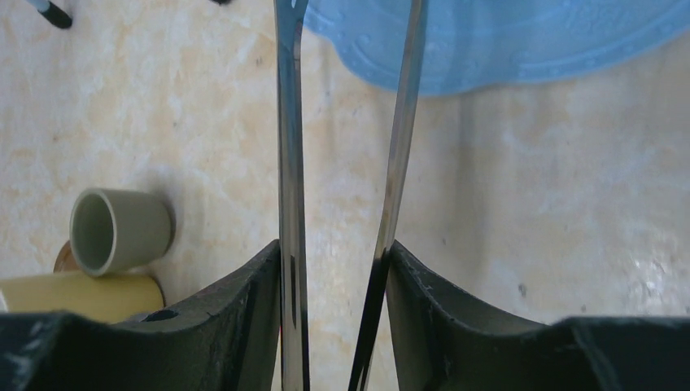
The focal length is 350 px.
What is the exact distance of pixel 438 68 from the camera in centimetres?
17.9

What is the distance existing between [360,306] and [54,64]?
0.451 metres

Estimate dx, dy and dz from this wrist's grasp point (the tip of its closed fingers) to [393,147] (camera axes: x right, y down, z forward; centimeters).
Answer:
(3.2, -4.9, 5.6)

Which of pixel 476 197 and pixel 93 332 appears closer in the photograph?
pixel 93 332

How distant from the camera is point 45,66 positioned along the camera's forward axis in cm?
41.4

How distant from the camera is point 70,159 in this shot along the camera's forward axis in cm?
38.4

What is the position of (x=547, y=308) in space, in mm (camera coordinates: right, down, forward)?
(96, 53, 167)

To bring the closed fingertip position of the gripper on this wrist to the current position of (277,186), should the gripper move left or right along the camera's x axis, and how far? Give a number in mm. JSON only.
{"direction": "left", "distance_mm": 43}

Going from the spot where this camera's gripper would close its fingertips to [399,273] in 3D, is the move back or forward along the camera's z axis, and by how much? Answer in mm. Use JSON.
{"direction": "back", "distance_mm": 39}

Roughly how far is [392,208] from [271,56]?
140mm

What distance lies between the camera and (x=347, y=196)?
0.219m

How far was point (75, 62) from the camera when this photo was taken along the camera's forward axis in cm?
38.1

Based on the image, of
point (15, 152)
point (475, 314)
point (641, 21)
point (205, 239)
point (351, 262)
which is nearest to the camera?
point (475, 314)

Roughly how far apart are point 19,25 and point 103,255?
1.266ft

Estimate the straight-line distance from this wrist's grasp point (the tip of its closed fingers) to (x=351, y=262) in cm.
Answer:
7.1

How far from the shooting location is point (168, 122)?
30.4cm

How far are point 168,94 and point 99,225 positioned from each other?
0.124m

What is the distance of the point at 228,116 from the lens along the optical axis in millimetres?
269

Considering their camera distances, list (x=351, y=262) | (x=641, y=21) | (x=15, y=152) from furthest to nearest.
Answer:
(x=15, y=152), (x=351, y=262), (x=641, y=21)

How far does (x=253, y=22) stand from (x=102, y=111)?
20.8cm

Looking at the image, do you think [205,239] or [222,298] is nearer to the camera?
[222,298]

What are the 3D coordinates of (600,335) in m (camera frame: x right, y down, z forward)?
(0.024, 0.013, 0.033)

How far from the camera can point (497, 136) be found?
0.178 m

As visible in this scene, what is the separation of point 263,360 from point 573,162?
0.157 meters

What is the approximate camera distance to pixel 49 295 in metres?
0.232

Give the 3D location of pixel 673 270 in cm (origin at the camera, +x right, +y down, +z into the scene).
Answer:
(13.7, 3.0, 14.5)

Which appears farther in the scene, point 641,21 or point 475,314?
point 641,21
